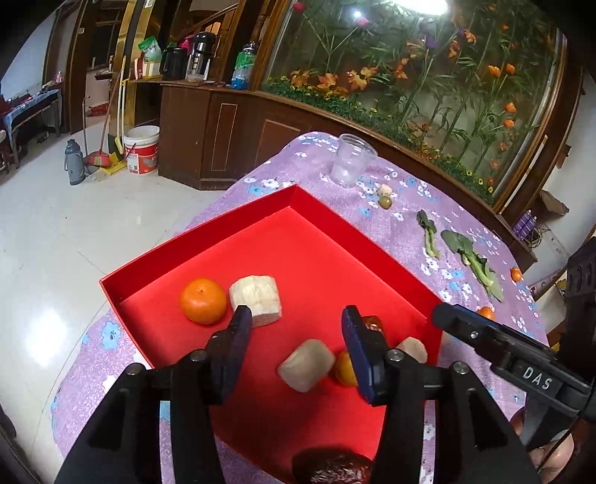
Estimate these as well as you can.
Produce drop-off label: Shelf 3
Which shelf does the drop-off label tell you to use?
Shelf 3

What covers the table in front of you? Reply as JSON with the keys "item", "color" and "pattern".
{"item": "tablecloth", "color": "purple", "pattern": "floral"}

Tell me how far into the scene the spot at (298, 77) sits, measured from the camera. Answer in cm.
107 cm

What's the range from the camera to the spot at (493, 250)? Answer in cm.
54 cm

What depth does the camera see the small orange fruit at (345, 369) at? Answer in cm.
15 cm

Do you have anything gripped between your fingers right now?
No, the fingers are open

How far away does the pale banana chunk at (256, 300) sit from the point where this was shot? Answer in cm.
15 cm

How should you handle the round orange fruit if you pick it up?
Grip gently to avoid squashing it

